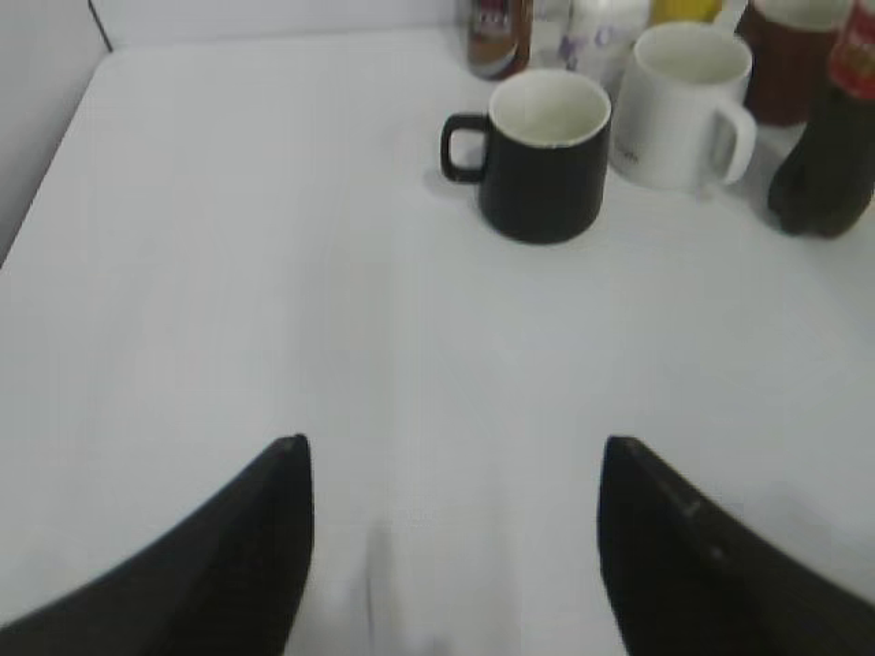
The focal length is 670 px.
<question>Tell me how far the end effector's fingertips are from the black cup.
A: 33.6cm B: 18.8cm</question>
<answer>A</answer>
